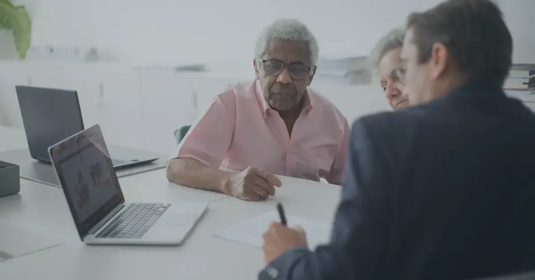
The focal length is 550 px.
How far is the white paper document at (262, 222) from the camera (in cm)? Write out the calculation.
Edge pixels: (214, 232), (329, 237)
Physical size: about 30.3 cm
Size in the image = sqrt((329 - 214)^2 + (237 - 232)^2) = 115 px
Depth = focal length * physical size / size in the image = 550 * 30.3 / 115 = 144.9 cm
